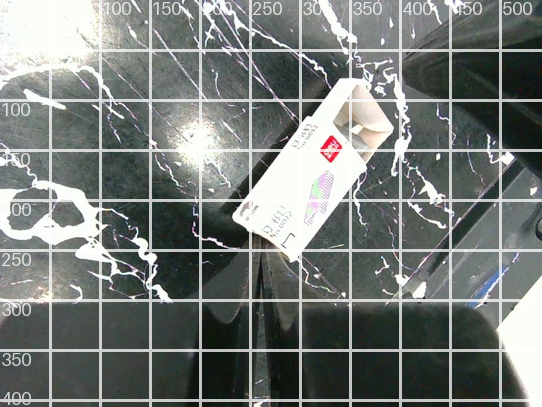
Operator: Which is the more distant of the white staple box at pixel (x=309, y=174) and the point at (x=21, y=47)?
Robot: the white staple box at pixel (x=309, y=174)
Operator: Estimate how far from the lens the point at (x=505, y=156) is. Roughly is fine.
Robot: about 8 inches
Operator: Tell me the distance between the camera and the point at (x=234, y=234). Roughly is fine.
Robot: about 6 inches
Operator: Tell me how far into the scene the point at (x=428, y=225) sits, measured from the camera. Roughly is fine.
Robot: about 8 inches
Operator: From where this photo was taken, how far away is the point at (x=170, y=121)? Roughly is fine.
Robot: about 5 inches
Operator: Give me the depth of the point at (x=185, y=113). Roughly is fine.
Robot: about 5 inches
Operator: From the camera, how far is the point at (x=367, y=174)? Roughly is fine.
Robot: about 7 inches
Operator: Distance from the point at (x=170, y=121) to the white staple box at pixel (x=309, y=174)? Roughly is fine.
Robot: about 2 inches
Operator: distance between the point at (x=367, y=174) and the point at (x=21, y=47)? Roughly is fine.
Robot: about 6 inches
